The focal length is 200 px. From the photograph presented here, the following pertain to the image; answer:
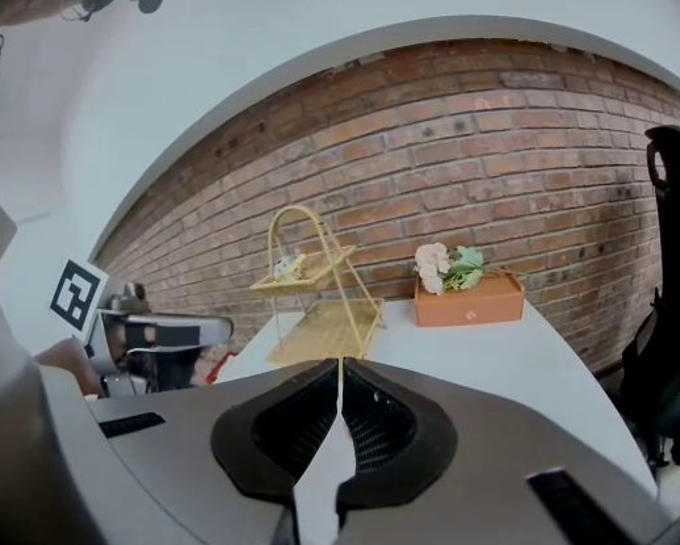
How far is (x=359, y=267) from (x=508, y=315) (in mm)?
408

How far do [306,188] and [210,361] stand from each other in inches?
47.52

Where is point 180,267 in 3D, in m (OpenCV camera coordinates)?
(-0.778, -0.018, 0.823)

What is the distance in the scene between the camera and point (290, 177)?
1.768 ft

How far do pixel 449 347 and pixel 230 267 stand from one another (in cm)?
76.7

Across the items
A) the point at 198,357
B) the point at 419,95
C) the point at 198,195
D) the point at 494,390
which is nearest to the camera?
the point at 198,357

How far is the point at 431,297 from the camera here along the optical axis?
43.6 cm

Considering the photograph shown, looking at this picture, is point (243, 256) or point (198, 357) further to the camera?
point (243, 256)

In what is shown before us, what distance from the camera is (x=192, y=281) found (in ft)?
2.73

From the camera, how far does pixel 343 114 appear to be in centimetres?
43.8

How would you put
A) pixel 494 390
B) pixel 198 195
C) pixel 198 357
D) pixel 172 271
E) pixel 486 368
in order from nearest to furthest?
pixel 198 357 → pixel 494 390 → pixel 486 368 → pixel 198 195 → pixel 172 271

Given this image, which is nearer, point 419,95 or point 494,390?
point 494,390

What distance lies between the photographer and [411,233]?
517mm

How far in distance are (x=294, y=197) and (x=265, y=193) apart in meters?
0.10

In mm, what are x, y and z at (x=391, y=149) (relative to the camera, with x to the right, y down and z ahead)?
(133, -315, 448)

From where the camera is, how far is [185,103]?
14.66 inches

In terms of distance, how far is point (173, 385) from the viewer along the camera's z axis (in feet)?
0.58

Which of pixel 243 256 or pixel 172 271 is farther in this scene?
pixel 172 271

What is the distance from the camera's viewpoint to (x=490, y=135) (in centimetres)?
36.7

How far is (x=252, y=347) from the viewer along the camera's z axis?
1.858 ft

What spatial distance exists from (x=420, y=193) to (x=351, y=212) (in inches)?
7.59

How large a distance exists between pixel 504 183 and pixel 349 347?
572 millimetres

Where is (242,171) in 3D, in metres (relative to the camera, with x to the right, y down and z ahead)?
(-0.320, -0.327, 0.566)
